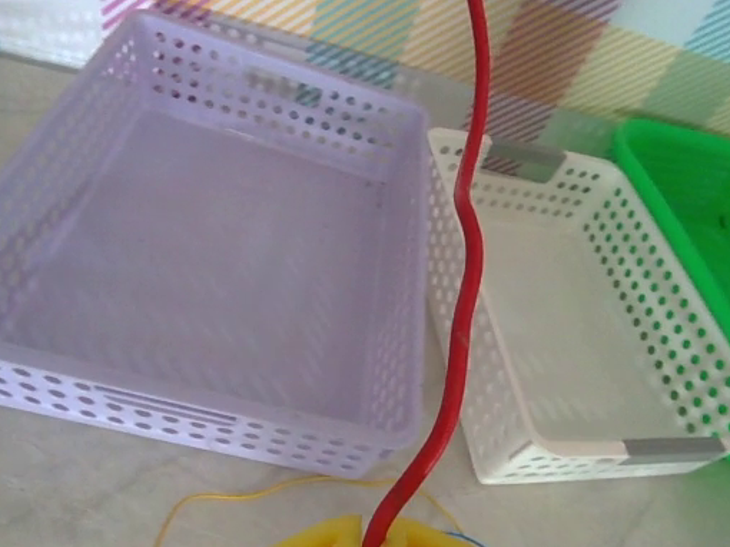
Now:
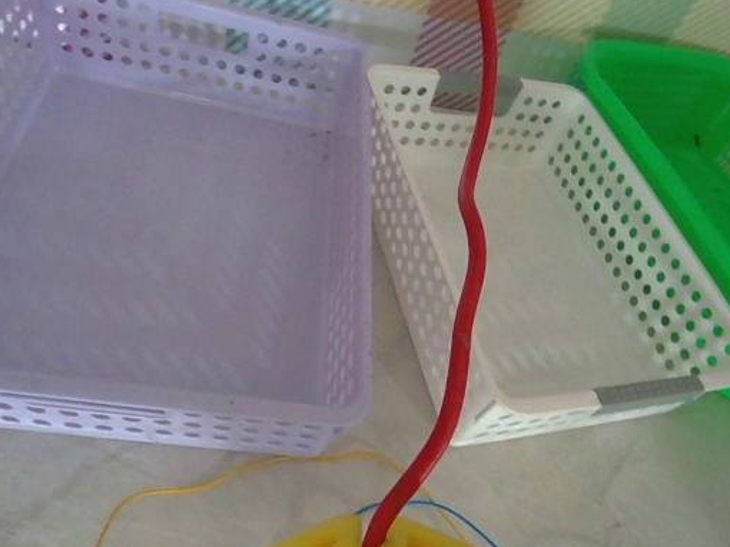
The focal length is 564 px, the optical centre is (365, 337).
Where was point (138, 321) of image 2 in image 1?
[202, 338]
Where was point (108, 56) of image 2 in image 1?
[192, 99]
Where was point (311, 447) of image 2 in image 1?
[354, 469]
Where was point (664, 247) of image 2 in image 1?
[691, 316]
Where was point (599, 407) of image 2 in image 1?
[625, 457]
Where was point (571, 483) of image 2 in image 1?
[592, 531]
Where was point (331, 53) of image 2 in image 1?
[393, 113]
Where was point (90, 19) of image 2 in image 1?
[183, 66]
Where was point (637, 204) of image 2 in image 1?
[667, 274]
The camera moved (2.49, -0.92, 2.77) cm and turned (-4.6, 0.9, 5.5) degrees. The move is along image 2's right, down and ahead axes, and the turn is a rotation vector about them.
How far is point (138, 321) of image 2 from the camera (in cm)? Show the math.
Match in image 1: (202, 338)
Lens distortion: small
With the camera's turn undone = (202, 338) rotated by (4.6, -0.9, -5.5) degrees = (191, 309)
Shift in x = 191 - 138 = 53 px
Pixels from centre = 191 - 365 = -174 px
Depth = (focal length · move right - pixels from centre · move ahead) / shift = (564 · 2.49 - (-174) · 2.77) / 53 = (1404.36 - (-481.98)) / 53 = 1886.34 / 53 = 35.6 cm
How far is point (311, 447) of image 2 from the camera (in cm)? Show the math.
Match in image 1: (354, 469)
Lens distortion: small
With the camera's turn undone = (354, 469) rotated by (4.6, -0.9, -5.5) degrees = (356, 423)
Shift in x = 356 - 311 = 45 px
Pixels from centre = 356 - 365 = -9 px
Depth = (focal length · move right - pixels from centre · move ahead) / shift = (564 · 2.49 - (-9) · 2.77) / 45 = (1404.36 - (-24.93)) / 45 = 1429.29 / 45 = 31.8 cm
